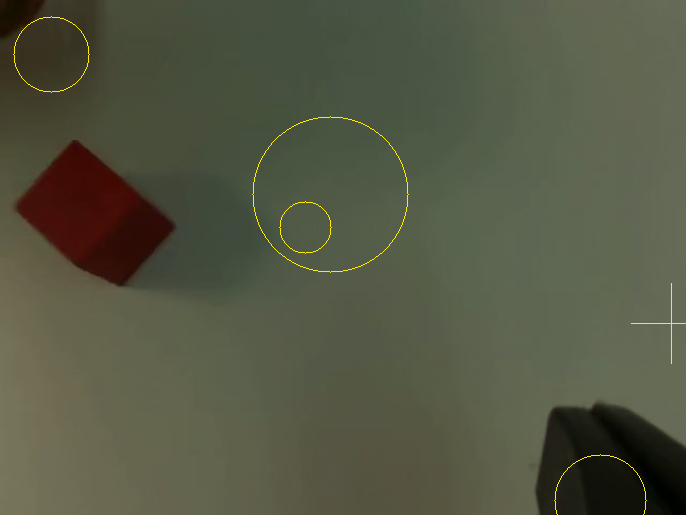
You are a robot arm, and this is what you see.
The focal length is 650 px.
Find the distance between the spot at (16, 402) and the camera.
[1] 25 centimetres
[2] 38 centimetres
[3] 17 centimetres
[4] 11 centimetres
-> 2
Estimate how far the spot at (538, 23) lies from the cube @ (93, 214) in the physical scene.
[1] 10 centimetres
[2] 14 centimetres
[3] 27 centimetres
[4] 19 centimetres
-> 3
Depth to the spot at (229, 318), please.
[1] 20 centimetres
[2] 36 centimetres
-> 2
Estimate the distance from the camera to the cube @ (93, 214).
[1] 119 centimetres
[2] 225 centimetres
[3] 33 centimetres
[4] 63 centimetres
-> 3
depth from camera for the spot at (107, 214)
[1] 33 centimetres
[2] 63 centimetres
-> 1
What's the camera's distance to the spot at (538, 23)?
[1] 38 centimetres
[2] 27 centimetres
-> 1
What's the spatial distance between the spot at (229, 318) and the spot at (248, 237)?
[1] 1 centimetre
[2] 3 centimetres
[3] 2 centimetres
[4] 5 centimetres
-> 4
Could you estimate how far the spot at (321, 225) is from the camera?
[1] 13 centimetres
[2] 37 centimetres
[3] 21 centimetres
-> 2
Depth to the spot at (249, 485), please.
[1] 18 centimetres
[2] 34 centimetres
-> 2
